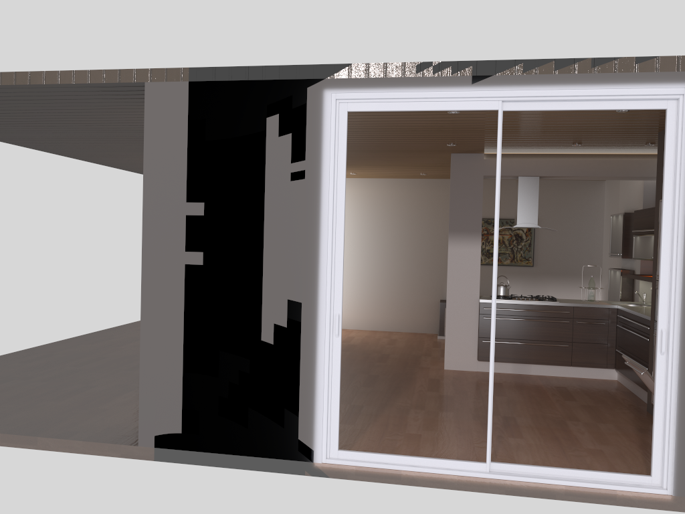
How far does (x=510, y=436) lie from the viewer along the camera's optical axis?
4.89 meters

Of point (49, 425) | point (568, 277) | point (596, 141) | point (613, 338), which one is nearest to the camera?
point (49, 425)

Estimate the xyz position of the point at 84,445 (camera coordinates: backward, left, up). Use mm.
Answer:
(-4506, 1959, -1430)

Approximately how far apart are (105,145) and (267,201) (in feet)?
13.9

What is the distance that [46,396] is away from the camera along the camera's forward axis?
5.72 m

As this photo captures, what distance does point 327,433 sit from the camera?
13.8ft

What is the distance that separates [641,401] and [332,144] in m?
4.39

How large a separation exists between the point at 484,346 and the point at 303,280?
3.81 metres

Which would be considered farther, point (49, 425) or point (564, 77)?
point (49, 425)

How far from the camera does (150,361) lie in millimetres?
4402

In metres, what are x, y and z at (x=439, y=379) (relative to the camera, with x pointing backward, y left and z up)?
(-6.91, -1.13, -1.42)

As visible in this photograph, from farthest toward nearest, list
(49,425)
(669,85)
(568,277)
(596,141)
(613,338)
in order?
(568,277)
(613,338)
(596,141)
(49,425)
(669,85)

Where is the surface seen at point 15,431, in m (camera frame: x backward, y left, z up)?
(-4.69, 2.58, -1.38)

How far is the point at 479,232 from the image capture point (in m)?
7.34

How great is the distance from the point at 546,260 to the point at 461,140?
14.3ft

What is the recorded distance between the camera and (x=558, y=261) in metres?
10.00

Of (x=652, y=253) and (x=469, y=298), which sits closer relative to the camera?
(x=652, y=253)

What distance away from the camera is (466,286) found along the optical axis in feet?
24.2

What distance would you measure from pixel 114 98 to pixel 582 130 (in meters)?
4.27

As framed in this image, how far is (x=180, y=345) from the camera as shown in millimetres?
4357

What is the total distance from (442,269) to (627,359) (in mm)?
5407

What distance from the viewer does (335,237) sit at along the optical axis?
417 cm

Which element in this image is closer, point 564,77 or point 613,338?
point 564,77
